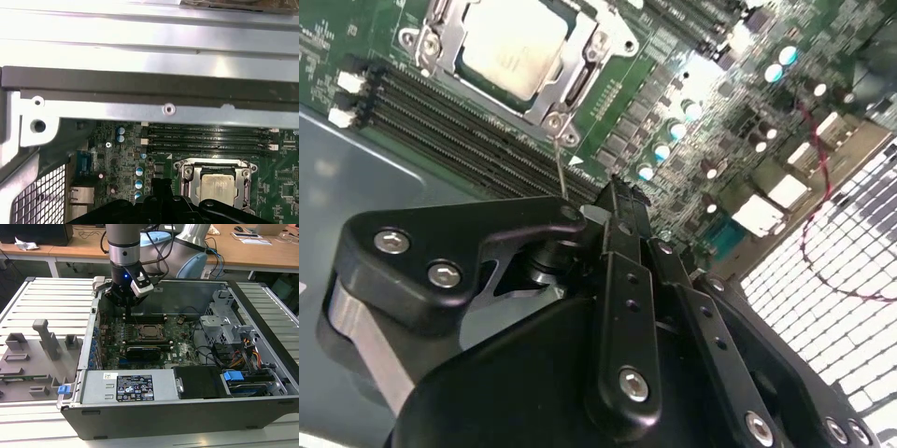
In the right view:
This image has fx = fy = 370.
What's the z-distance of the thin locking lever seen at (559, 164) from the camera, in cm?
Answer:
It's 21.0 cm away.
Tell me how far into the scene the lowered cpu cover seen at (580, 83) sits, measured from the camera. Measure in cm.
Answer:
Somewhere near 18.6 cm.
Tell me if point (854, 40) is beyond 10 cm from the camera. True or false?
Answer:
true
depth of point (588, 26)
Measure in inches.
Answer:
6.7 in.
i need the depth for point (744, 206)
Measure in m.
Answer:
0.190 m, roughly.
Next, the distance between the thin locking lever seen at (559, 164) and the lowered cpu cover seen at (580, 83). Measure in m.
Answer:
They're about 0.046 m apart.
